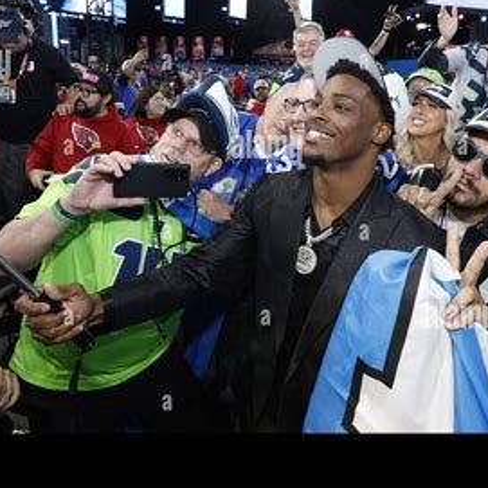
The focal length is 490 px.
- Distance (the spot at pixel [398, 350], the fan holding phone at [105, 254]): 26.2 inches
- the spot at pixel [341, 379]–the spot at pixel [366, 132] distance: 20.2 inches
- distance from camera to the fan holding phone at [105, 254]: 43.2 inches
- farther of the spot at pixel [283, 119] and the spot at pixel [341, 379]: The spot at pixel [283, 119]
- the spot at pixel [398, 350] observed depth: 29.4 inches
- the spot at pixel [366, 132] camera depth: 42.3 inches
